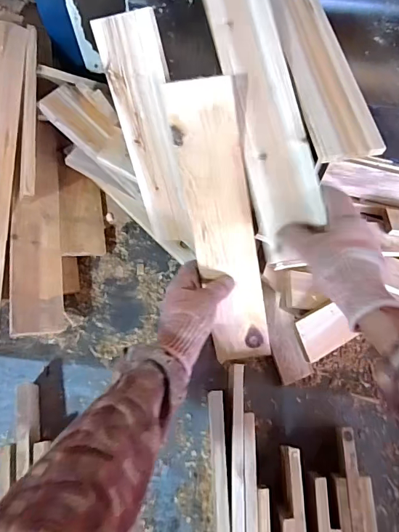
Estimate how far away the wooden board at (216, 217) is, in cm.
54.6
